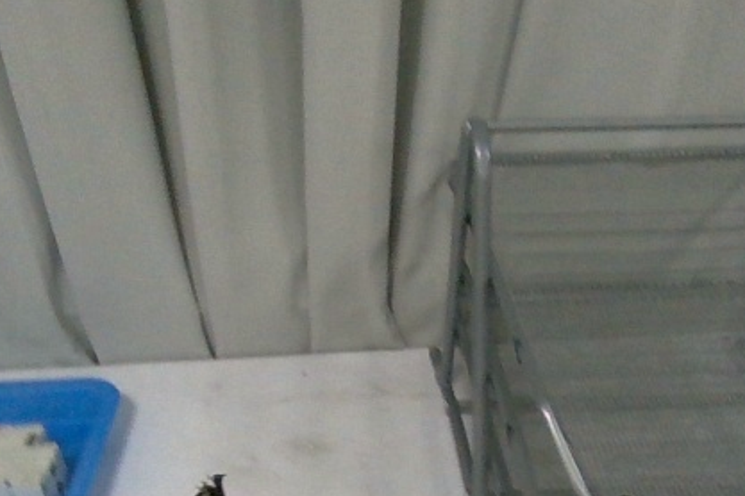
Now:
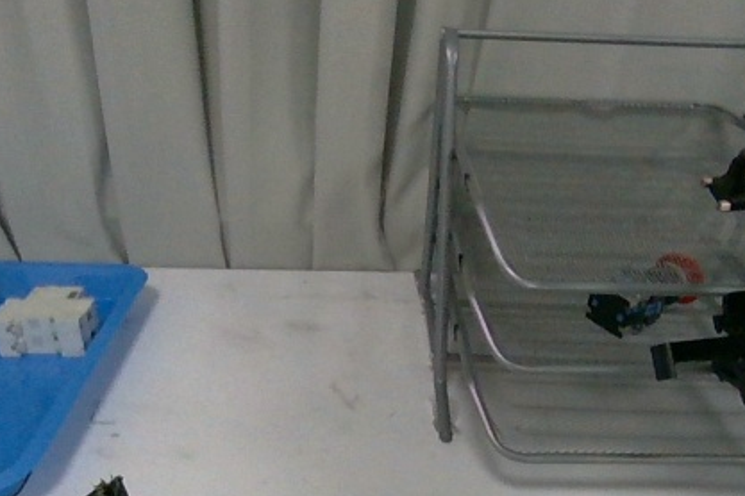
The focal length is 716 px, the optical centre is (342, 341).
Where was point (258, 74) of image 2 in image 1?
[231, 152]
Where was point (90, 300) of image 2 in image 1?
[52, 447]
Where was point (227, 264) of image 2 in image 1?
[213, 354]
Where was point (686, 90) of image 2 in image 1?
out of view
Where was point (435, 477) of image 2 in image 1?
out of view
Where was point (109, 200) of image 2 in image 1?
[66, 299]
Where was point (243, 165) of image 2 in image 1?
[222, 253]
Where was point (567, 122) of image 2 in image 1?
[610, 186]
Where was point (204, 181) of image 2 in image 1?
[177, 274]
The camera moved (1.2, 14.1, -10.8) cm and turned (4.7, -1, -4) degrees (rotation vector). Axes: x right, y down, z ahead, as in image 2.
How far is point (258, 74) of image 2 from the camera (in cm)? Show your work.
In image 1: (231, 152)
Lens distortion: small
With the camera's turn undone = (231, 152) rotated by (-4.7, 1, 4) degrees = (257, 207)
Parallax in y = 207 − 74 = 133 px
Pixels from centre = 207 − 341 = -134 px
Depth = (focal length × move down − pixels from centre × move ahead) ÷ parallax = (716 × 14.1 − (-134) × (-10.8)) ÷ 133 = (10095.6 − 1447.2) ÷ 133 = 8648.4 ÷ 133 = 65.0 cm
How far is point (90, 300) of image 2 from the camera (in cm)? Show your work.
In image 1: (52, 447)
Lens distortion: small
With the camera's turn undone = (52, 447) rotated by (-4.7, 1, 4) degrees = (54, 487)
Parallax in y = 487 − 300 = 187 px
Pixels from centre = 487 − 341 = 146 px
Depth = (focal length × move down − pixels from centre × move ahead) ÷ parallax = (716 × 14.1 − 146 × (-10.8)) ÷ 187 = (10095.6 − (-1576.8)) ÷ 187 = 11672.4 ÷ 187 = 62.4 cm
